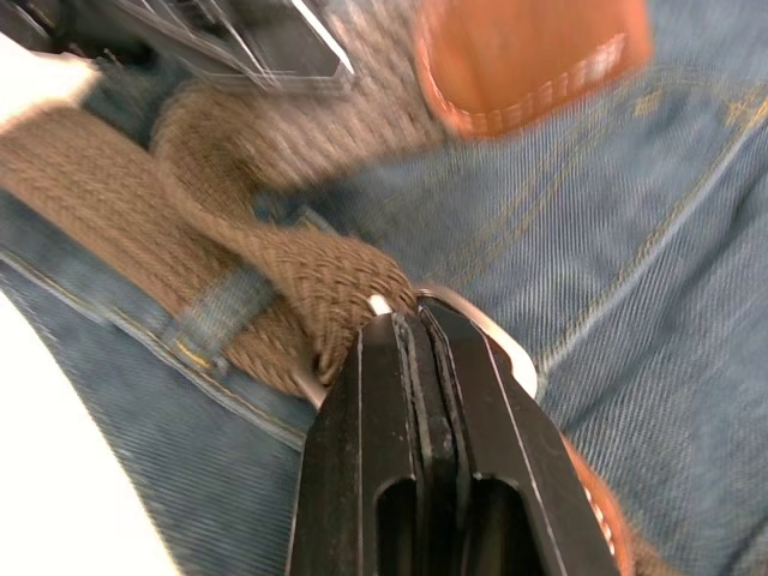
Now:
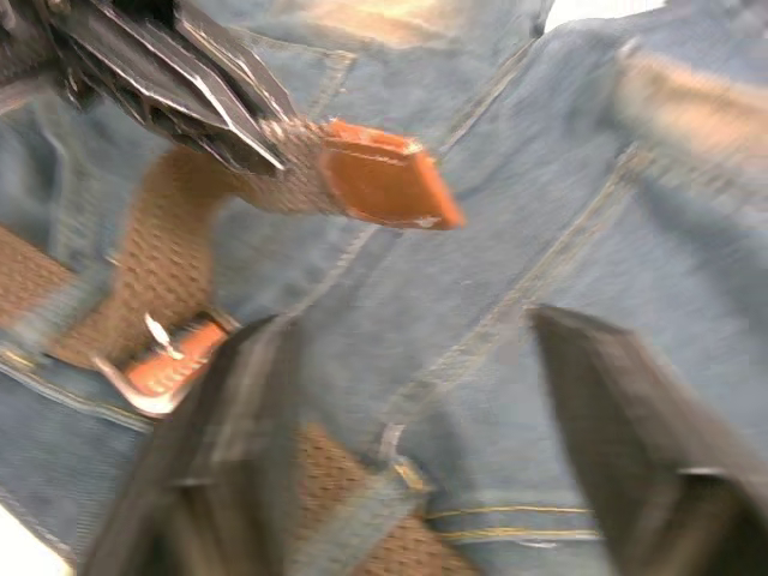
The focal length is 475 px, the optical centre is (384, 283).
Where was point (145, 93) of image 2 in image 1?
moved
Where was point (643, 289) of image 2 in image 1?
out of view
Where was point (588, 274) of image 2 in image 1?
out of view
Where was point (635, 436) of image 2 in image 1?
on the gripper
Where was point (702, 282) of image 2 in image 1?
out of view
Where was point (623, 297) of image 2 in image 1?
out of view
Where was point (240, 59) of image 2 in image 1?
out of view
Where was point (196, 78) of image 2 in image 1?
out of view
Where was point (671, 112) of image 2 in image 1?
out of view
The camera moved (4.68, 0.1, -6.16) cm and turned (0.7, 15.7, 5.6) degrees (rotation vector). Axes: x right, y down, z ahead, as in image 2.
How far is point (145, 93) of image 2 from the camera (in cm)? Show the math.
Match in image 1: it moved, so can't triangulate
Depth ≈ 12.3 cm
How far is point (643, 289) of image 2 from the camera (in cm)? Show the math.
Match in image 1: out of view, so can't triangulate
Depth ≈ 20.4 cm
